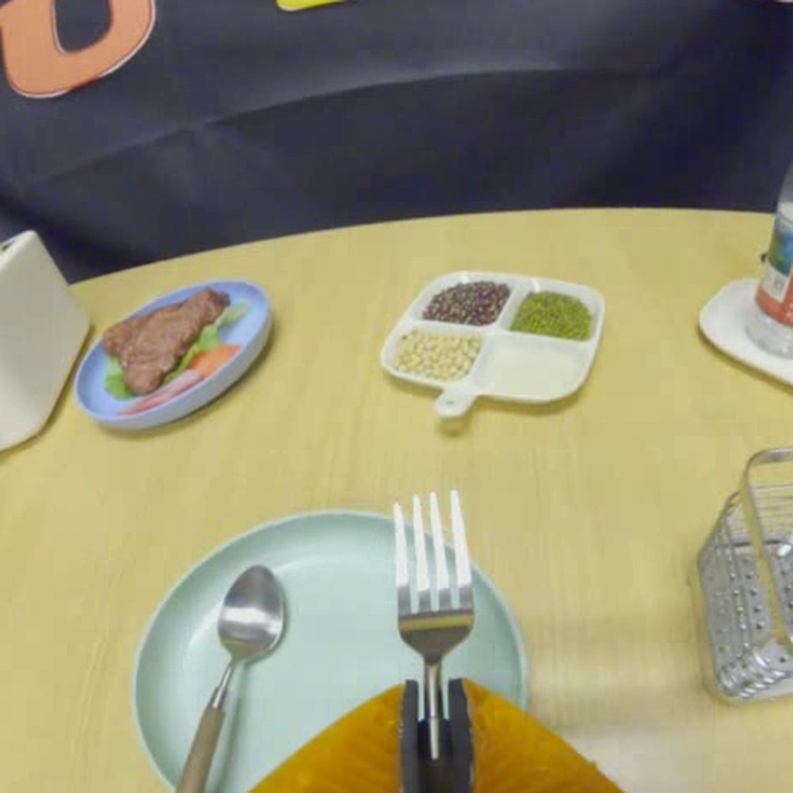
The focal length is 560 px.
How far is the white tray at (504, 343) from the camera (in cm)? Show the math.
Physical span ≈ 16.5 cm
Opposite edges: (383, 344), (599, 344)
Apparent span = 599 - 383 = 216 px
Depth = focal length × physical span / apparent span = 560 × 16.5 / 216 = 42.8 cm
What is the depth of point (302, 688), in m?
0.25
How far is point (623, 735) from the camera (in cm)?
21.6
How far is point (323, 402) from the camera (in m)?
0.41
